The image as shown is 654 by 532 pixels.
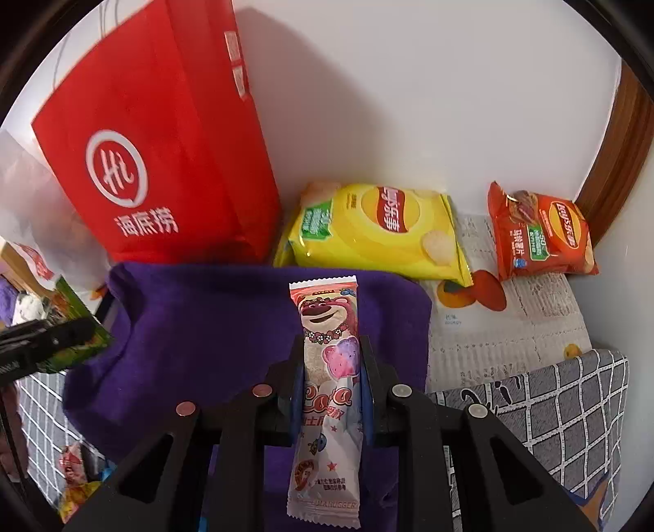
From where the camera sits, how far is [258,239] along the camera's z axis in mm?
232

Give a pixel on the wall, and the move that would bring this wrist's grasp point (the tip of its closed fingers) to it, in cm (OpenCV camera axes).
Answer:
(409, 102), offset (7.5, -21.0, 6.7)

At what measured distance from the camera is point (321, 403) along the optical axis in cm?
8.6

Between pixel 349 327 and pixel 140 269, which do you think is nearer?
pixel 349 327

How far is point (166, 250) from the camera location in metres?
0.219

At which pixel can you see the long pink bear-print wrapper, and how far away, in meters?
[329,393], 0.087 meters

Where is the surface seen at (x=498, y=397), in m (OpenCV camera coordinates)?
(0.134, 0.095, 0.154)

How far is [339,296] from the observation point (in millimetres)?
124

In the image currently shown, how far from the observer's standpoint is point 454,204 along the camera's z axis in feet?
0.951

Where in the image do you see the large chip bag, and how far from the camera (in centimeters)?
(376, 229), 22.5 centimeters

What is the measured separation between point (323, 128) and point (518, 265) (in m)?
0.254

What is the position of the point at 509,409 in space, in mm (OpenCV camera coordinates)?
(144, 106, 147)

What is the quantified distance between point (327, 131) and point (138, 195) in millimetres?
194

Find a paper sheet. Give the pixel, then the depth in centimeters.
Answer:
(503,327), 20.0 centimeters

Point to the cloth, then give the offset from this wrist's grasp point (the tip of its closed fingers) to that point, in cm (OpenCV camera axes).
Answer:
[213,327], offset (-11.2, 0.9, 8.6)

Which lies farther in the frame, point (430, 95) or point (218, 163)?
point (430, 95)

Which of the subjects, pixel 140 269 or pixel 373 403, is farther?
pixel 140 269

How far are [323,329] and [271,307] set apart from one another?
4.90 inches

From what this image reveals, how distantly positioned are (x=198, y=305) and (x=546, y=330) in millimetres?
365

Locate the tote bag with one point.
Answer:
(164, 164)

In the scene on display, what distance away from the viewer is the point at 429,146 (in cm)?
23.4

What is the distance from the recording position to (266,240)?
0.248 metres

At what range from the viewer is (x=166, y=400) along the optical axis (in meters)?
0.172
